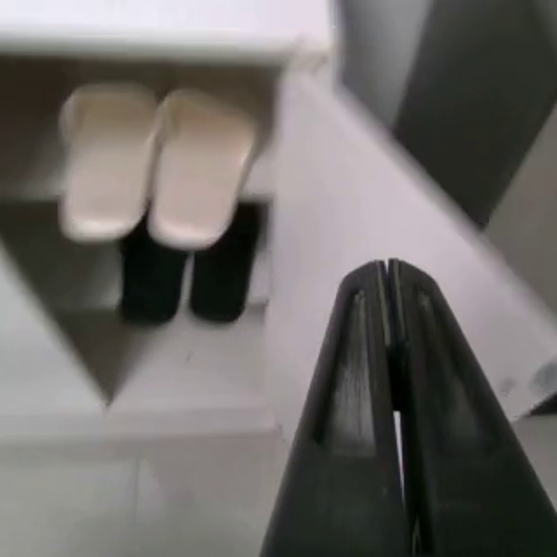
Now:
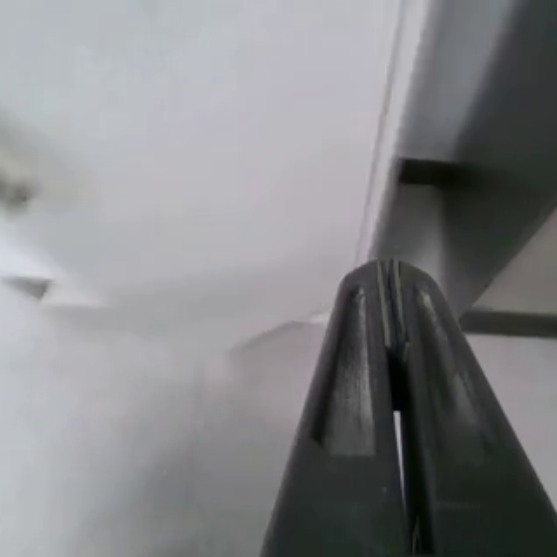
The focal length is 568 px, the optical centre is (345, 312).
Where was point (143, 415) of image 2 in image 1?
[78, 544]
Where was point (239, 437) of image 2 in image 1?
[178, 554]
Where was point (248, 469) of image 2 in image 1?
out of view
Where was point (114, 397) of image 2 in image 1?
[46, 530]
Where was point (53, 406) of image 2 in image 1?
out of view
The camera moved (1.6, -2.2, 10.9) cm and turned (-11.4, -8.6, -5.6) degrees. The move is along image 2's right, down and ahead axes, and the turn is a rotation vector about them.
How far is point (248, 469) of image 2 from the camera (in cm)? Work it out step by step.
In image 1: out of view, so can't triangulate
Depth by eye ≈ 98.9 cm
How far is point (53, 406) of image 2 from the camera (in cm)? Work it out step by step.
In image 1: out of view, so can't triangulate
Depth by eye ≈ 98.1 cm
